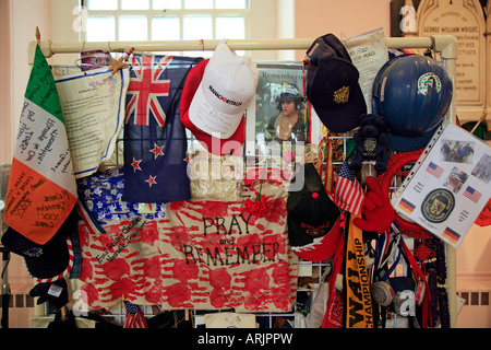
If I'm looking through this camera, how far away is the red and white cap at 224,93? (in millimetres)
1261 mm
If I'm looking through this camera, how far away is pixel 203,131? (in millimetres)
1341 mm
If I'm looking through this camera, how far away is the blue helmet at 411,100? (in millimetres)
1272 mm
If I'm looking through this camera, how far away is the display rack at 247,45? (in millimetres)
1349 mm
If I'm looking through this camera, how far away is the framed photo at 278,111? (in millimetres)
1403 mm
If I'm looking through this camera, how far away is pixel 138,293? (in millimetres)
1412 mm
